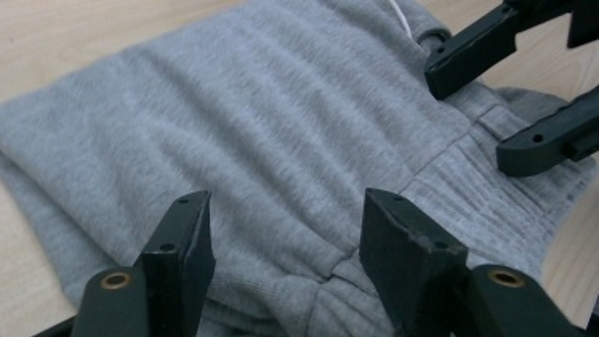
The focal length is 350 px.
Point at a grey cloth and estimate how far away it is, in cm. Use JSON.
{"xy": [269, 108], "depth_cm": 14.5}
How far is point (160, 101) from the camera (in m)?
0.148
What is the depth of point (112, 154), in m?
0.123
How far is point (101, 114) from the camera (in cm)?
13.9
